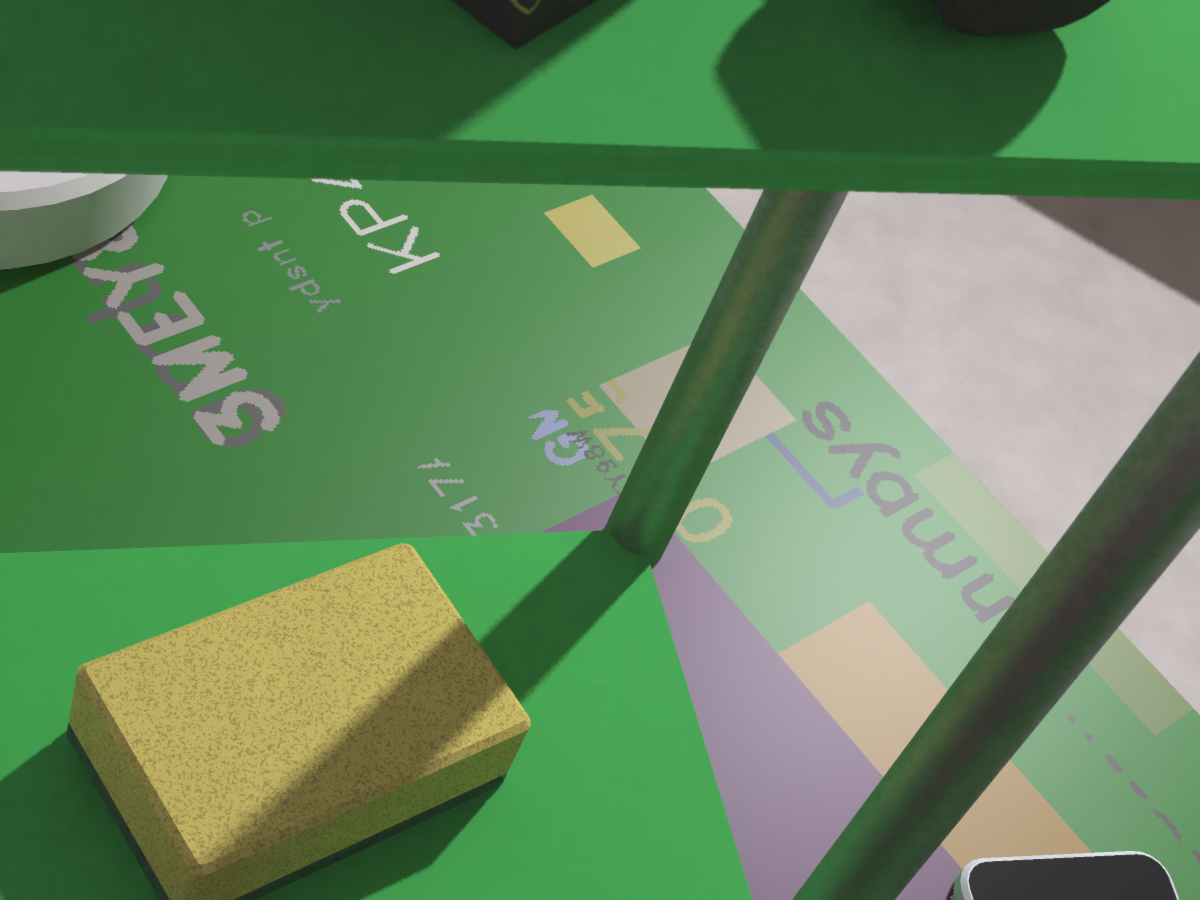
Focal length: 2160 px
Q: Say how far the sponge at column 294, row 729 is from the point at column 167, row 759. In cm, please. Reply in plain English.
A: Straight-line distance, the sponge at column 294, row 729 to the point at column 167, row 759: 3.4 centimetres.
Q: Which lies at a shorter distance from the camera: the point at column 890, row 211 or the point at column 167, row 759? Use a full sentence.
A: Comparing the point at column 890, row 211 and the point at column 167, row 759, the smaller distance from the camera belongs to the point at column 167, row 759.
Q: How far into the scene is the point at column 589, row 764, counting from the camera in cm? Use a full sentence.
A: The distance from the camera to the point at column 589, row 764 is 62.6 centimetres.
